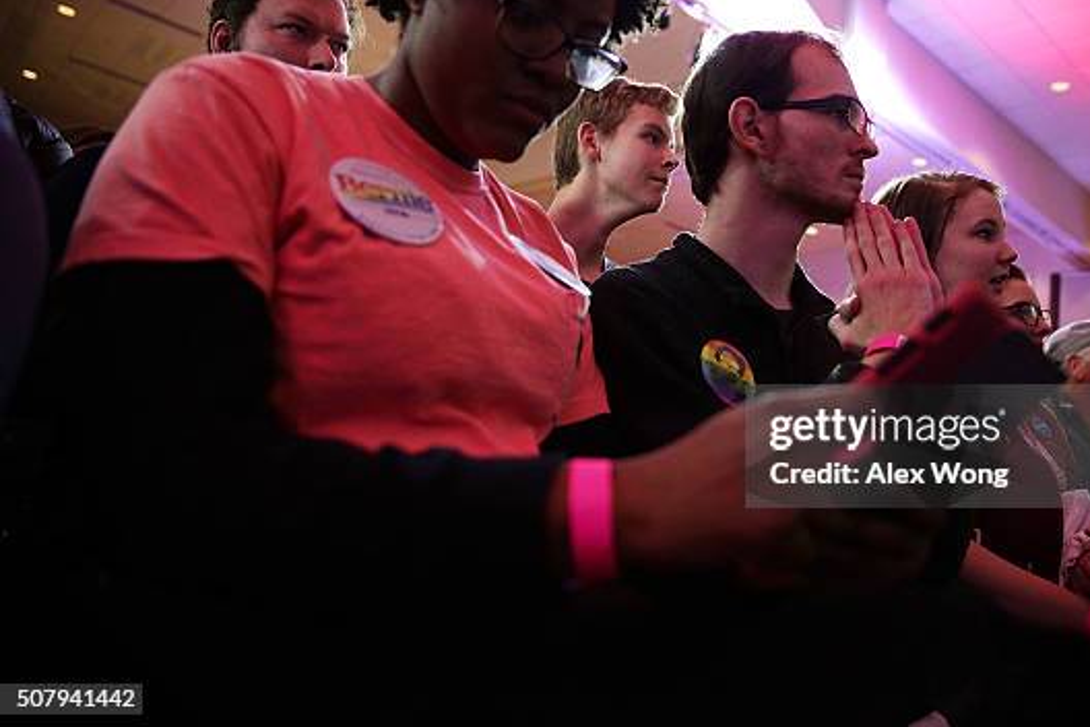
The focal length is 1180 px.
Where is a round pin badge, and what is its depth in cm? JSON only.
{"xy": [385, 201], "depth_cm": 72.1}
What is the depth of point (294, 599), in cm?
58.4
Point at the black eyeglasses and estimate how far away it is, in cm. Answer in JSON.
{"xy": [543, 34], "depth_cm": 81.6}
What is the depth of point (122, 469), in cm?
58.4
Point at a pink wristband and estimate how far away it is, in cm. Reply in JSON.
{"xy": [591, 521], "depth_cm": 58.4}
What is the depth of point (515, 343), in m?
0.759
